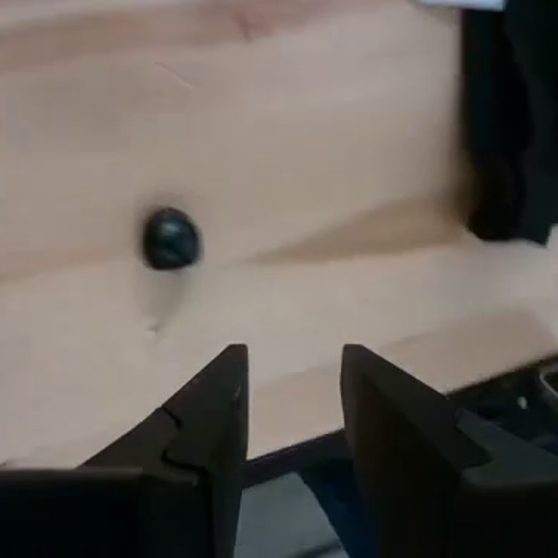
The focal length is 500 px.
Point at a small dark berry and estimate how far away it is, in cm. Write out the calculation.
Location: (171, 237)
Edges: (172, 208), (172, 270)
Size in the image = 270 - 208 = 62 px
Actual size ≈ 2.4 cm
Distance = focal length · actual size / size in the image = 500 · 2.4 / 62 = 19.4 cm
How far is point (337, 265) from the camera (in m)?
0.245
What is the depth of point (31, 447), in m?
0.247
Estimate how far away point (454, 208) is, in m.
0.247
